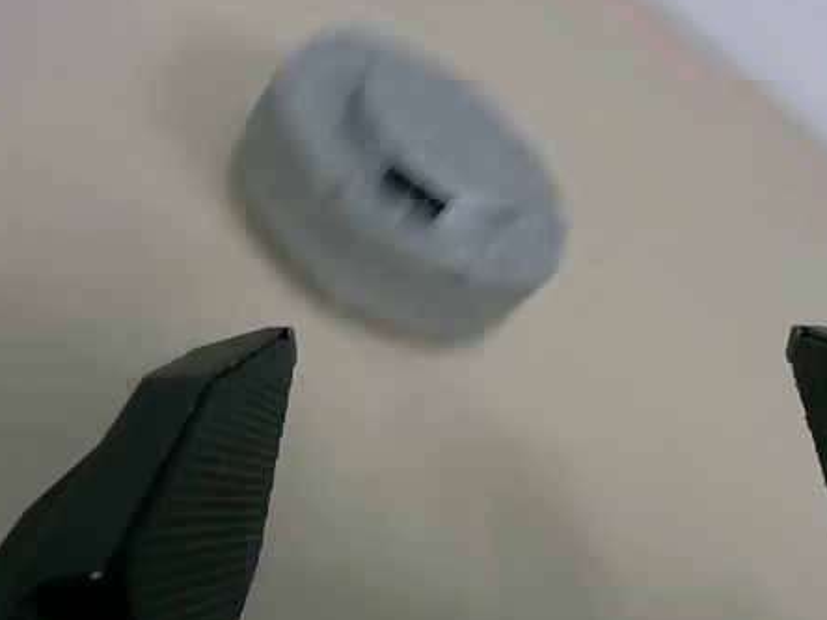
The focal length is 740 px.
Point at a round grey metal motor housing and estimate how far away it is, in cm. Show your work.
Location: (399, 190)
Edges: (278, 71), (514, 306)
Size in the image = √((514 − 278)² + (306 − 71)²) = 333 px
Actual size ≈ 8.4 cm
Depth = focal length × actual size / size in the image = 740 × 8.4 / 333 = 18.7 cm
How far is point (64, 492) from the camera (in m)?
0.062
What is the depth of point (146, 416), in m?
0.070
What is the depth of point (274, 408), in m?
0.094
